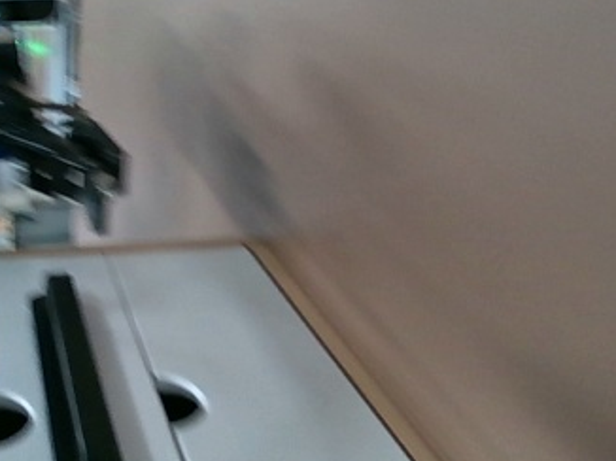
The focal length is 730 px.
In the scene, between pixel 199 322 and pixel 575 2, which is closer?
pixel 575 2

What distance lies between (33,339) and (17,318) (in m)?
0.022

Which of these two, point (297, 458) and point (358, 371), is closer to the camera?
point (297, 458)

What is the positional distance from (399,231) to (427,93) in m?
0.068

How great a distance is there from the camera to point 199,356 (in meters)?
0.384

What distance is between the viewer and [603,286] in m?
0.256

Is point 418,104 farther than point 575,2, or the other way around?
point 418,104

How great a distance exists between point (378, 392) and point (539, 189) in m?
0.149

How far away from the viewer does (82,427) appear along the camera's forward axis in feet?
0.927

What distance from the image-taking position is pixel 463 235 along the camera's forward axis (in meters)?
0.321

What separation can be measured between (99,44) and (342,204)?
2.752ft

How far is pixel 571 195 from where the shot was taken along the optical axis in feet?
0.874

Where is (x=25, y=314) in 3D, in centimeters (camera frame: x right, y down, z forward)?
(-15.4, 4.6, 38.3)

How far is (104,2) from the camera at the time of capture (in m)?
1.071

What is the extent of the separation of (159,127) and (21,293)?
16.70 inches

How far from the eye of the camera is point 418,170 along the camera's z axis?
0.349m

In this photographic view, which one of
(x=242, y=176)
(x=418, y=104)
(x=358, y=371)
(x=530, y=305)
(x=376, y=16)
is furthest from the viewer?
(x=242, y=176)

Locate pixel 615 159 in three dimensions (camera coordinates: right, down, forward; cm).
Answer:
(9.7, -2.3, 24.9)

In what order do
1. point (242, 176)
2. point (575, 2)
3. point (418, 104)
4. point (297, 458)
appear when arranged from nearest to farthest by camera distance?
point (575, 2), point (297, 458), point (418, 104), point (242, 176)

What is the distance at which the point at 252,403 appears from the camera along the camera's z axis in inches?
14.02

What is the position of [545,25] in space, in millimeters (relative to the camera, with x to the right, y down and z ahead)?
(83, -72, 272)

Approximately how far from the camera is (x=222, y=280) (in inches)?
18.38

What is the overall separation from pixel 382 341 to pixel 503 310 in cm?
9.8
